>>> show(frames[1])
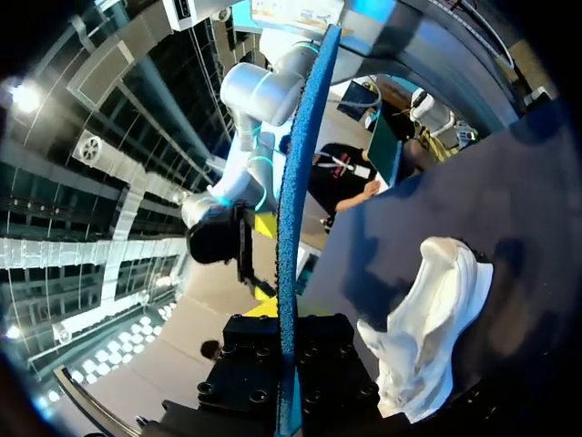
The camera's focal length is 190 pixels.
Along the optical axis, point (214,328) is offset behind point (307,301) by 1359 millimetres.
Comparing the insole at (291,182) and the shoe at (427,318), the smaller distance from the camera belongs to the insole.
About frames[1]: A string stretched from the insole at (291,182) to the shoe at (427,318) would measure 285 millimetres.
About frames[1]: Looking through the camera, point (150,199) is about 4475 millimetres away.
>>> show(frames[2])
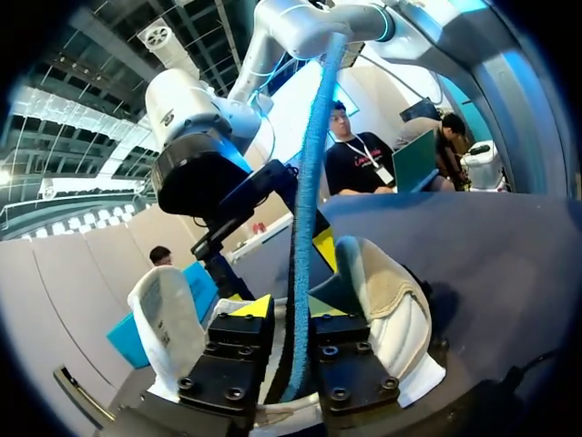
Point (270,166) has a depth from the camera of 162 millimetres.
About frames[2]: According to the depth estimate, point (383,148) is 1190 millimetres from the camera.
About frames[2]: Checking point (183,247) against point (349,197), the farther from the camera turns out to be point (183,247).
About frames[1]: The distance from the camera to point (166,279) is 6023 millimetres.
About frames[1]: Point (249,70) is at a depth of 335 millimetres.
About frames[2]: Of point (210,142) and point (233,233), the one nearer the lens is point (210,142).
